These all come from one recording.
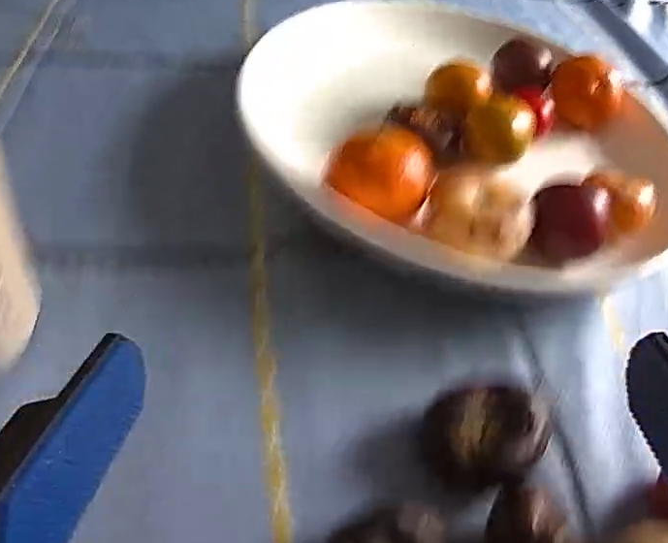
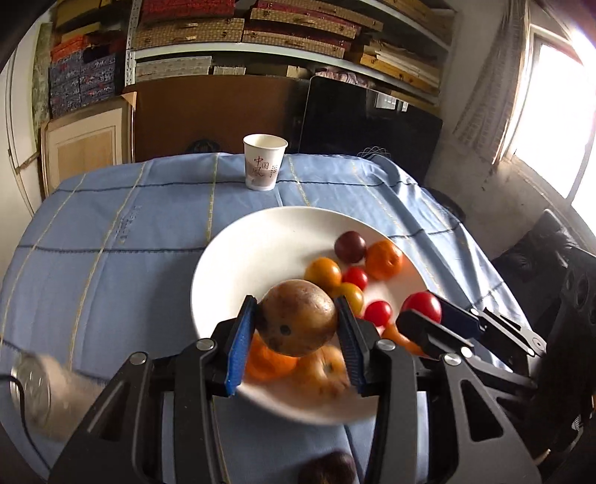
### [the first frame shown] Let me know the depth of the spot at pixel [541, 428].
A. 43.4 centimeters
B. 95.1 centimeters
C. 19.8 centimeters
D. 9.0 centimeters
C

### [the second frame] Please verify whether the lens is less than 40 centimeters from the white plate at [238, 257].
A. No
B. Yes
B

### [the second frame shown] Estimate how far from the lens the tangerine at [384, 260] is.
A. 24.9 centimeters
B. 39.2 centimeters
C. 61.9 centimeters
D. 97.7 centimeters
A

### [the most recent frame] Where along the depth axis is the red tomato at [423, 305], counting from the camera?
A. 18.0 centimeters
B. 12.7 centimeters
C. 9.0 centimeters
B

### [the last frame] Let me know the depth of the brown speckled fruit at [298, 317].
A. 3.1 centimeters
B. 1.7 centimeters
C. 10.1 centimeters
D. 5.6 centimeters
C

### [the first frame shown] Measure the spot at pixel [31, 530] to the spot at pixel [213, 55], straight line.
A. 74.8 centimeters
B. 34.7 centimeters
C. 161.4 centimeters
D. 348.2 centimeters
B

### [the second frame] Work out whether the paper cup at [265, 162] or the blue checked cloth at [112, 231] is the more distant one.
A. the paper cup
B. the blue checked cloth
A

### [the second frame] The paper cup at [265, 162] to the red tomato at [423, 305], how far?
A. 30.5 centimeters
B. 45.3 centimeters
A

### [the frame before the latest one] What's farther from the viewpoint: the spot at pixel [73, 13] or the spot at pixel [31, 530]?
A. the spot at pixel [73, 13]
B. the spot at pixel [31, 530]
A

